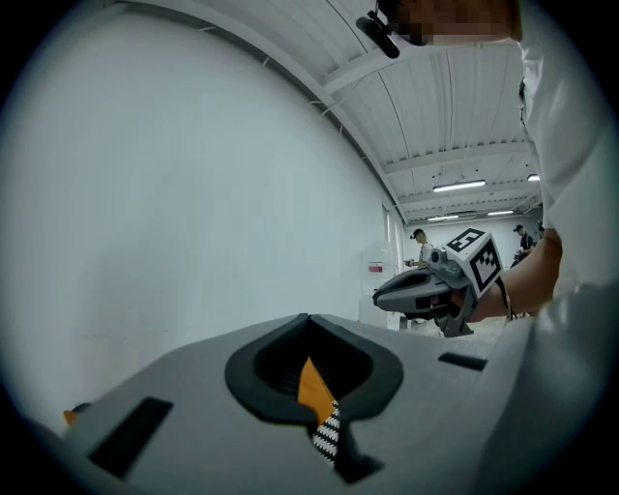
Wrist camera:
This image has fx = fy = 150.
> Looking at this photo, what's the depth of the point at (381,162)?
About 96.2in.
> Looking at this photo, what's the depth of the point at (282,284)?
About 30.5in.
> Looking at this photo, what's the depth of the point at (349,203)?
About 60.4in.
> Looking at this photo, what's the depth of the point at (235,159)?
About 24.4in.
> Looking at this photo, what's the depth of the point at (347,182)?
About 61.7in.
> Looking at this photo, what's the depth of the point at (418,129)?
About 58.9in.
